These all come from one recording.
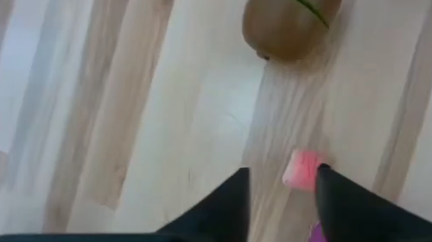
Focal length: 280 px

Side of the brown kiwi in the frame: right.
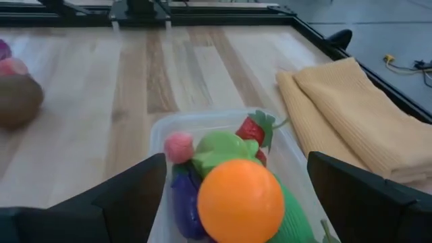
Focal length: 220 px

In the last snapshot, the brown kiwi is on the left.
